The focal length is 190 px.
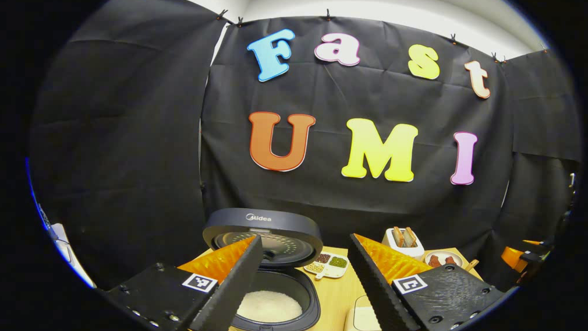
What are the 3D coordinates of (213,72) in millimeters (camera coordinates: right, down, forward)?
(-449, -553, 814)

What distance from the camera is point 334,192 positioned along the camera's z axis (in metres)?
0.784

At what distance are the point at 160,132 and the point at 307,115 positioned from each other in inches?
26.16

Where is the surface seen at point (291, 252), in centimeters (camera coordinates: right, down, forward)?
(-0.9, 20.2, 34.5)

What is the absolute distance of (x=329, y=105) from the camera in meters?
0.766

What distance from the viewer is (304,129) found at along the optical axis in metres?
0.798

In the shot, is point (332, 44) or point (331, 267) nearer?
point (331, 267)

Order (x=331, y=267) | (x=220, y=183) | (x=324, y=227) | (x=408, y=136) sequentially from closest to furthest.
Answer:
1. (x=331, y=267)
2. (x=408, y=136)
3. (x=324, y=227)
4. (x=220, y=183)

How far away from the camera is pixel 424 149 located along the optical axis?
0.668 metres

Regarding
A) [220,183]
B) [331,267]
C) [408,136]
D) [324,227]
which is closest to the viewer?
[331,267]

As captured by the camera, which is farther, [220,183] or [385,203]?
[220,183]

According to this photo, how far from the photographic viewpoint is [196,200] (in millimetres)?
864

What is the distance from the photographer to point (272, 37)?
765 millimetres

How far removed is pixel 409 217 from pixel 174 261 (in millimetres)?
1202

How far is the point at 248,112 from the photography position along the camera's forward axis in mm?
845

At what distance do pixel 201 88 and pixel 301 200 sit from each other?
793 millimetres

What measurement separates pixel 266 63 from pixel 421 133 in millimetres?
836

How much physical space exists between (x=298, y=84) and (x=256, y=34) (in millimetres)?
465

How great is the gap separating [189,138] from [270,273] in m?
0.755

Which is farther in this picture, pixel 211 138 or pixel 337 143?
pixel 211 138

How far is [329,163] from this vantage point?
2.583ft

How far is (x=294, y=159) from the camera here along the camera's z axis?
32.27 inches

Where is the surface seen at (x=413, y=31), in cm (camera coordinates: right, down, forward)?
(60.3, -79.8, 56.5)
